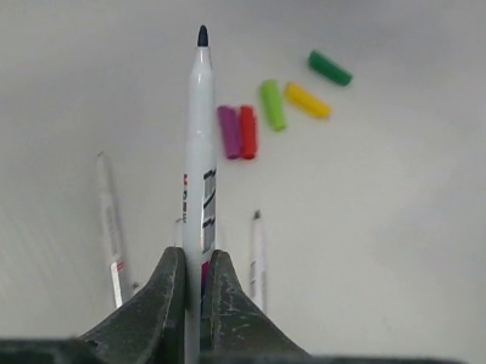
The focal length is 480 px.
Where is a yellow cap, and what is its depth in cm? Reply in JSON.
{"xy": [297, 94], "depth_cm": 38.4}
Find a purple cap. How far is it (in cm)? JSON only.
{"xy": [227, 115], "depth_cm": 35.4}
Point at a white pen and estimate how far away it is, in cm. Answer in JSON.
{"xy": [200, 155], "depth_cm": 14.0}
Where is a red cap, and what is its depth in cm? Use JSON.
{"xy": [249, 123], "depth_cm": 35.7}
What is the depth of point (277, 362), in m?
0.034
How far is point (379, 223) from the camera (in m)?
0.376
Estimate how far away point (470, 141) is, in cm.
44.6
